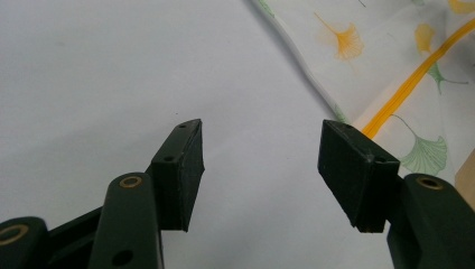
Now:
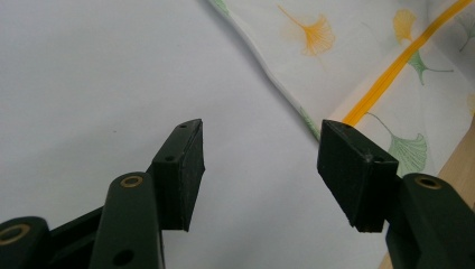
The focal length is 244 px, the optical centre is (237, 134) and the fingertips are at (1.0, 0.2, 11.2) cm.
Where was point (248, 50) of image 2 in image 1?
[289, 51]
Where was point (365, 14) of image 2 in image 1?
[390, 25]
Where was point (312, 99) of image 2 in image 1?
[346, 99]
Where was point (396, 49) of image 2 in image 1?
[417, 60]
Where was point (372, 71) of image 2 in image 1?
[396, 77]
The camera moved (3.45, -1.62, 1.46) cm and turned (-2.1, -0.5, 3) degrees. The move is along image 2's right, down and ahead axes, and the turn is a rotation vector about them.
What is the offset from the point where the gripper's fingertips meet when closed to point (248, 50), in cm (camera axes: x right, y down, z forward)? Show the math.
Same point in image 1: (289, 51)
Lens distortion: small
Without the rotation = (289, 51) rotated by (2.1, 0.5, -3) degrees = (287, 38)
Shift in x = 287 − 248 = 39 px
Pixels from centre = 287 − 237 = 50 px
Depth = (focal length × move right − pixels from centre × move ahead) / shift = (244 × 3.45 − 50 × 1.46) / 39 = (841.8 − 73) / 39 = 768.8 / 39 = 19.7 cm
Right of the camera = (x − centre x) × depth / focal length = (248 − 237) × 19.7 / 244 = 0.9 cm
Down from the camera = (y − centre y) × depth / focal length = (50 − 134) × 19.7 / 244 = -6.8 cm
Offset = (right, down, depth) − fingertips = (0.9, -6.8, 19.7) − (1.0, 0.2, 11.2) = (-0.1, -7.0, 8.5) cm
If I closed now, would that point be between the fingertips? no
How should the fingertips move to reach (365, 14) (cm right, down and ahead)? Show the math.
Same point in image 1: (390, 25)
Lens distortion: small
Without the rotation = (390, 25) rotated by (2.1, 0.5, -3) degrees = (389, 5)
Shift in x = 389 − 365 = 24 px
Pixels from centre = 389 − 237 = 152 px
Depth = (focal length × move right − pixels from centre × move ahead) / shift = (244 × 3.45 − 152 × 1.46) / 24 = (841.8 − 221.92) / 24 = 619.88 / 24 = 25.8 cm
Right of the camera ≈ 13.7 cm
Down from the camera ≈ -12.9 cm
Offset = (right, down, depth) − fingertips = (13.7, -12.9, 25.8) − (1.0, 0.2, 11.2) = (12.7, -13.1, 14.6) cm
If I closed now, would that point be between the fingertips? no
